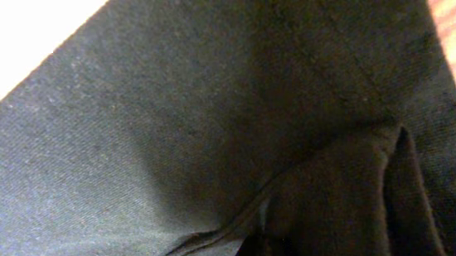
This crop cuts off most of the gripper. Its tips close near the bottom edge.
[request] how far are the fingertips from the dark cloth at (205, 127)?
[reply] The gap from the gripper tips to the dark cloth is around 1.9 inches.
